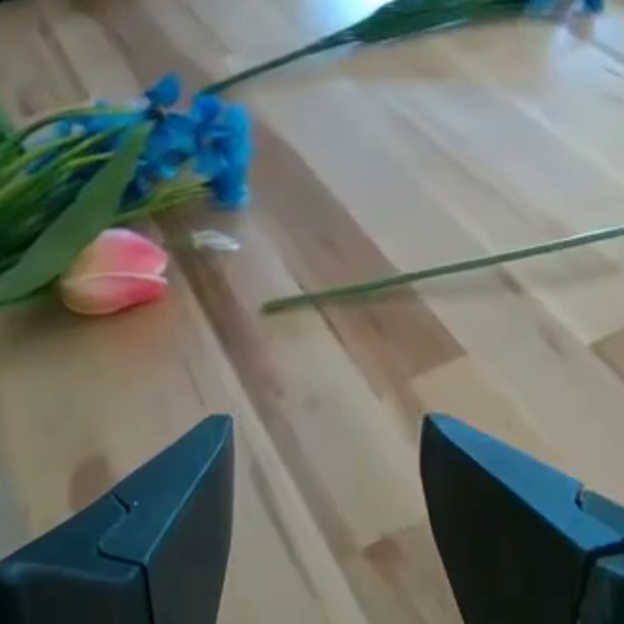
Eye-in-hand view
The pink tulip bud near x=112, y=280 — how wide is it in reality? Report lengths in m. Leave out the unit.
0.040
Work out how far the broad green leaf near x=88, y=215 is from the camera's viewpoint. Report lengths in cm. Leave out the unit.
23.1
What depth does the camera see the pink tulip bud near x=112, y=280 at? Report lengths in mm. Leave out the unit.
249
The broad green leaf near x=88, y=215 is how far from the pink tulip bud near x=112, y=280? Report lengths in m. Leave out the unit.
0.030
